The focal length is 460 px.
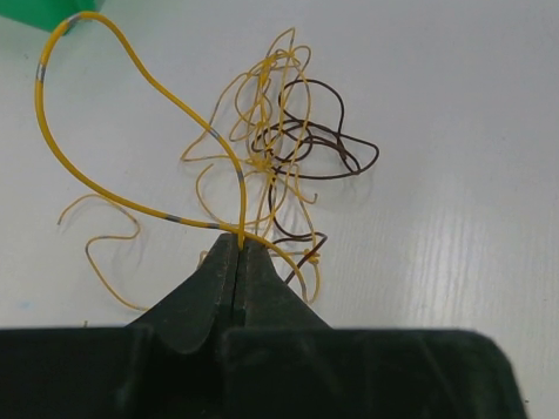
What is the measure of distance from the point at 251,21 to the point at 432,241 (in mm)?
210

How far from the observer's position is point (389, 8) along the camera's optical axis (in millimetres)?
356

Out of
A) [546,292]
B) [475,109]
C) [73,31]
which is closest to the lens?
[546,292]

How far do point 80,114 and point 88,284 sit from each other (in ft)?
0.40

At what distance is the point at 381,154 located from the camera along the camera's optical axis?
305 mm

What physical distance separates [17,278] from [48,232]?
3.2 cm

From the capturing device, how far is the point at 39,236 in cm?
27.8

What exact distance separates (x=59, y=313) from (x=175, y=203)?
0.09 metres

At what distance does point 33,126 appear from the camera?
30.9 cm

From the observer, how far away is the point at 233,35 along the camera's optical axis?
0.34m

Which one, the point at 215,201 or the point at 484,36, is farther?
the point at 484,36

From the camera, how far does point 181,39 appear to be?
1.117 ft

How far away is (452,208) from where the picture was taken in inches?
11.45

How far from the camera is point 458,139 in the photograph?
311 mm

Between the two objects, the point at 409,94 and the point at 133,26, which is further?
the point at 133,26

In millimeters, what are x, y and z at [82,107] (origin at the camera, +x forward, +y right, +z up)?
(315, -139, 72)

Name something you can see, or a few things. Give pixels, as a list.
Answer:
- dark brown strand (334, 146)
- yellow cable (116, 58)

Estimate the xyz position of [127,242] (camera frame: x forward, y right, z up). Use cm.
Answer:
(27.8, -9.3, -2.0)
